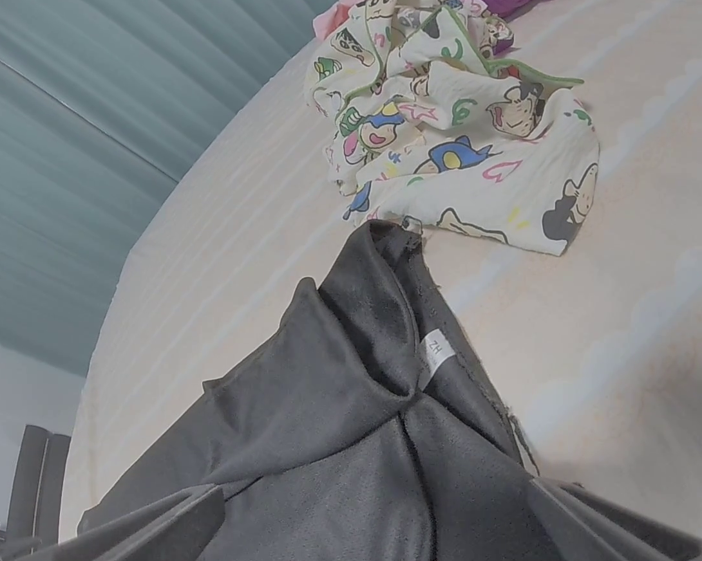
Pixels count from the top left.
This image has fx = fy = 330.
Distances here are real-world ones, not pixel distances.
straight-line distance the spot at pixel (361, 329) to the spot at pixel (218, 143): 105.7 cm
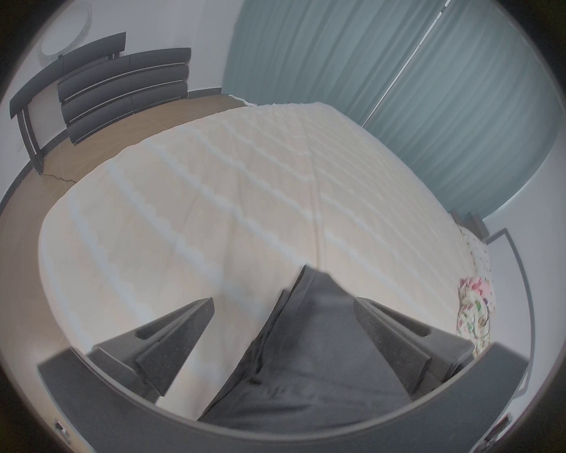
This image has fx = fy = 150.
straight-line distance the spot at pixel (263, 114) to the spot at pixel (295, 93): 127.5 cm
